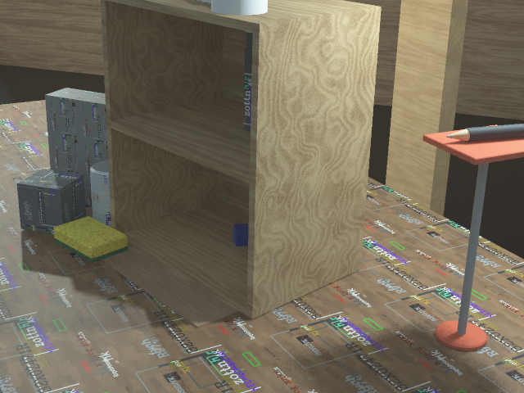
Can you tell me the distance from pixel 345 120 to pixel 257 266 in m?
0.242

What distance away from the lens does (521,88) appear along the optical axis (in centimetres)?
449.9

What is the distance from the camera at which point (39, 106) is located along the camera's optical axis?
7.018 ft

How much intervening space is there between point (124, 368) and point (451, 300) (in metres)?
0.495

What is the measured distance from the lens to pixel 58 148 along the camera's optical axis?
4.915 ft

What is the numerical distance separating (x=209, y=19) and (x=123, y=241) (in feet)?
1.425

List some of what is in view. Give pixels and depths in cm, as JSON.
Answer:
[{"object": "box", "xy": [51, 200], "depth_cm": 137.0}]

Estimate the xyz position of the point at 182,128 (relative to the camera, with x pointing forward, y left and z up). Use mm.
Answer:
(1265, 122, 106)

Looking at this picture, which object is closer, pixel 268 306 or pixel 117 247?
pixel 268 306

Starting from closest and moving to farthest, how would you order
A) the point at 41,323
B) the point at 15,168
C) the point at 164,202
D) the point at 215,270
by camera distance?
the point at 41,323 → the point at 215,270 → the point at 164,202 → the point at 15,168

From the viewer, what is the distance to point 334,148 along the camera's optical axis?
1.166 metres

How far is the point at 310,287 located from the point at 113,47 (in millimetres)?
474

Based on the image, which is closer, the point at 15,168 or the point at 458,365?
the point at 458,365

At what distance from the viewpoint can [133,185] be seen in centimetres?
136.1

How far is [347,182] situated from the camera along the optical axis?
1.210 meters

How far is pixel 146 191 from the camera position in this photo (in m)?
1.385

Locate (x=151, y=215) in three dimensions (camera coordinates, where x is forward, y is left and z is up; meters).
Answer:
(1.406, 0.191, -0.033)

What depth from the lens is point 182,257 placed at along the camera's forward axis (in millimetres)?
1296
